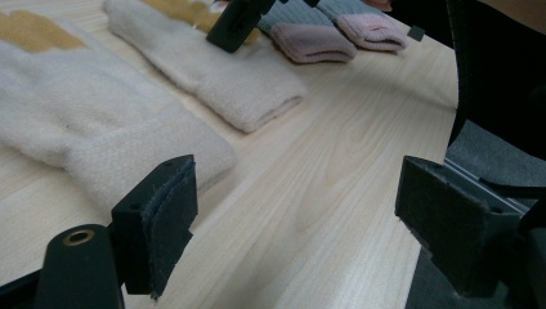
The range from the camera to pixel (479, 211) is 0.066m.
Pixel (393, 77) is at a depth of 0.302m.
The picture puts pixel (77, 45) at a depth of 0.199m.
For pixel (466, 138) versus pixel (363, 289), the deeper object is pixel (466, 138).
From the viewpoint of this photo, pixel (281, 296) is 0.135m away.
